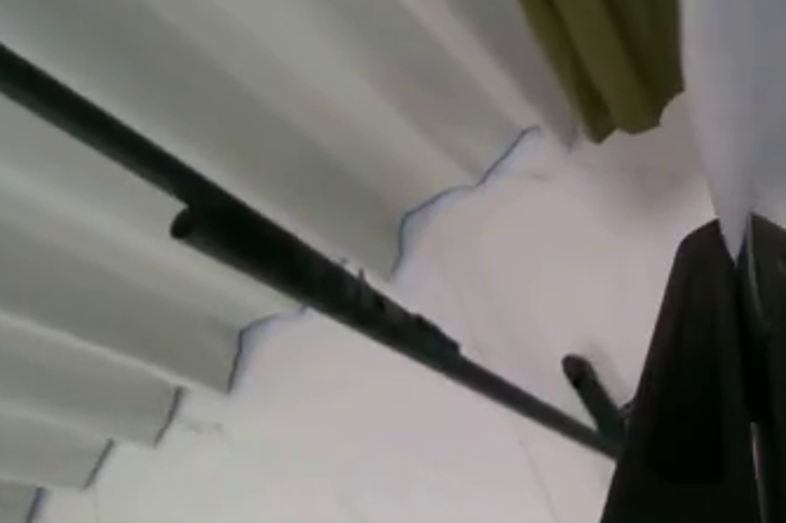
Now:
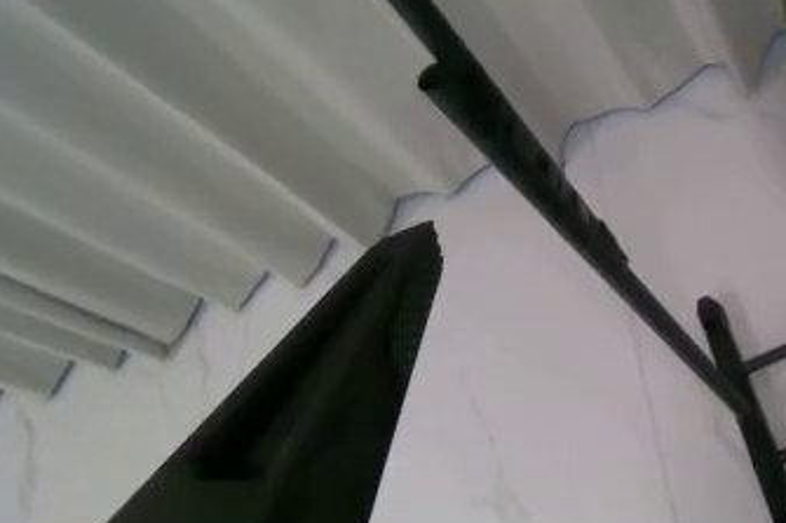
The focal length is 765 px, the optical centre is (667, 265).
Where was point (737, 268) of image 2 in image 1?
[593, 319]
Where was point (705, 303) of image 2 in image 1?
[569, 362]
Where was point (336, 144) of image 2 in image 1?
[156, 289]
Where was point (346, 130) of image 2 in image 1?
[163, 273]
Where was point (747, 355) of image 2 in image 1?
[620, 401]
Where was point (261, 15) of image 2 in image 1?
[35, 176]
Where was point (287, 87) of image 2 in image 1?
[85, 244]
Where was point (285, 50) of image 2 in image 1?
[72, 207]
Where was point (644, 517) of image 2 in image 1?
out of view
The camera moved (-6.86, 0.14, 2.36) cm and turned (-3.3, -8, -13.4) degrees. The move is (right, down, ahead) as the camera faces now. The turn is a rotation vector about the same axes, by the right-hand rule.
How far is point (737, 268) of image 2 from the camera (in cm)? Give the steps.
In image 1: (593, 319)
Lens distortion: small
Corrected for the turn = (593, 319) rotated by (3.3, 8, 13.4) degrees = (694, 269)
Shift in x = 694 - 737 = -43 px
Pixels from centre = 694 - 667 = 27 px
Depth = (focal length * move right - pixels from centre * move ahead) / shift = (765 * (-6.86) - 27 * 2.36) / (-43) = (-5247.9 - 63.72) / (-43) = -5311.62 / (-43) = 123.5 cm
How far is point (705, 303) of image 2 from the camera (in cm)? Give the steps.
In image 1: (569, 362)
Lens distortion: small
Corrected for the turn = (569, 362) rotated by (3.3, 8, 13.4) degrees = (661, 305)
Shift in x = 661 - 705 = -44 px
Pixels from centre = 661 - 667 = -6 px
Depth = (focal length * move right - pixels from centre * move ahead) / shift = (765 * (-6.86) - (-6) * 2.36) / (-44) = (-5247.9 - (-14.16)) / (-44) = -5233.74 / (-44) = 118.9 cm
